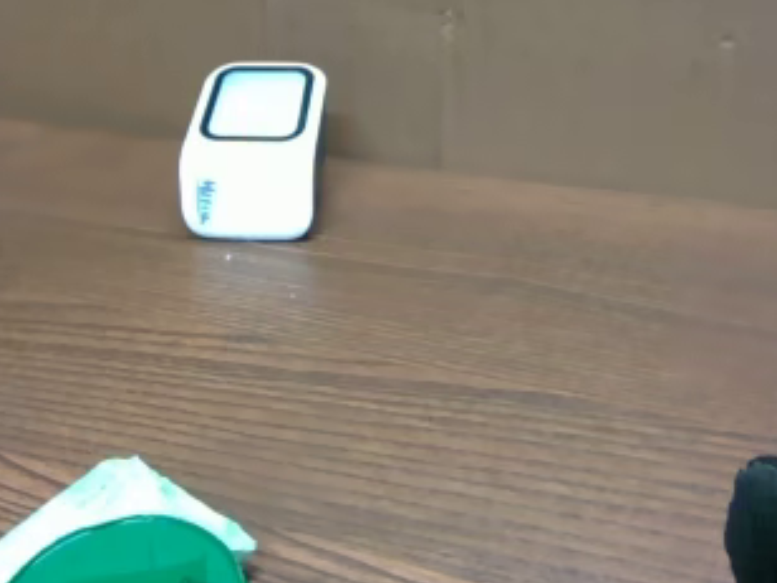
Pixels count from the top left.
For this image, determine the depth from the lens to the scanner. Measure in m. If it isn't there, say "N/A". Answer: I'd say 0.53 metres.
